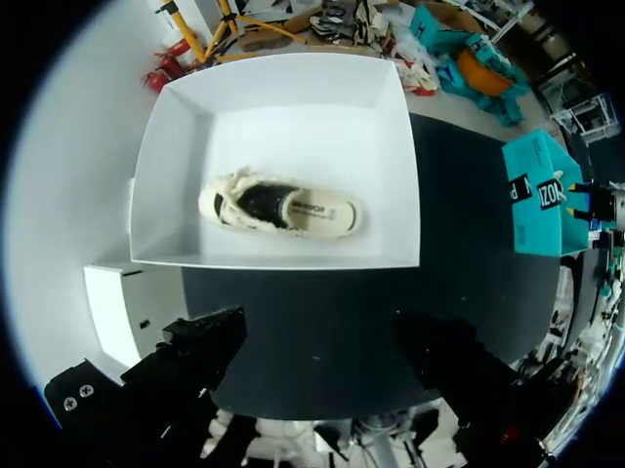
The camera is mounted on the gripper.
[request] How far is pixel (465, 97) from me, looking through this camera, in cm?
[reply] 107.6 centimetres
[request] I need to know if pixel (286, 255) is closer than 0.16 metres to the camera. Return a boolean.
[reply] false
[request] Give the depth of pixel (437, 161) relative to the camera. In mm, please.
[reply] 349 millimetres
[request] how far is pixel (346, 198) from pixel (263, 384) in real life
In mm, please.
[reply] 404 millimetres
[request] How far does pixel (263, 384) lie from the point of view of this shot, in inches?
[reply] 13.7 inches
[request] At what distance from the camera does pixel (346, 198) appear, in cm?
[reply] 30.9 centimetres
